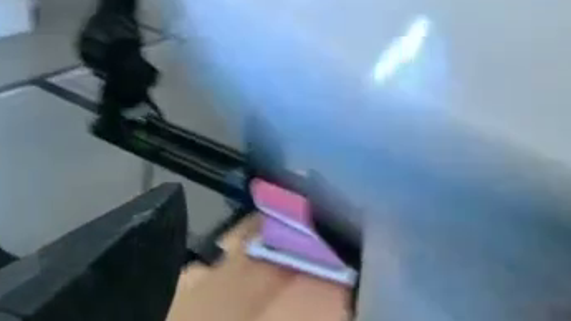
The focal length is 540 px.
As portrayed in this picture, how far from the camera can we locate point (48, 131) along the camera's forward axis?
2.491 m

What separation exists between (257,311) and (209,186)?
0.727 ft

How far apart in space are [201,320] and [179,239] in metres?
0.445

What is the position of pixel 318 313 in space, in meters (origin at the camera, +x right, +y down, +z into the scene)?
(0.033, 0.148, 0.529)

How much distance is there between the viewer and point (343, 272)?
1.829 feet

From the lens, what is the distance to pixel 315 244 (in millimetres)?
558

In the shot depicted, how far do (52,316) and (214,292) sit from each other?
1.644 feet

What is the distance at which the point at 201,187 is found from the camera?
70.4cm

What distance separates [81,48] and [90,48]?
0.57 inches

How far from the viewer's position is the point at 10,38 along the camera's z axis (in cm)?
343.7

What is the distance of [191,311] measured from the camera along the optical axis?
0.521 m

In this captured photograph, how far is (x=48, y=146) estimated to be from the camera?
2380mm

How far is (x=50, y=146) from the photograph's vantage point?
93.74 inches

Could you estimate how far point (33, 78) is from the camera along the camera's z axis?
296.7 cm

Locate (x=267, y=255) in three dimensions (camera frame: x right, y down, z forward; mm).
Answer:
(-18, 101, 585)

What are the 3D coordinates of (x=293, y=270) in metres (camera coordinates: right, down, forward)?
(0.010, 0.116, 0.578)
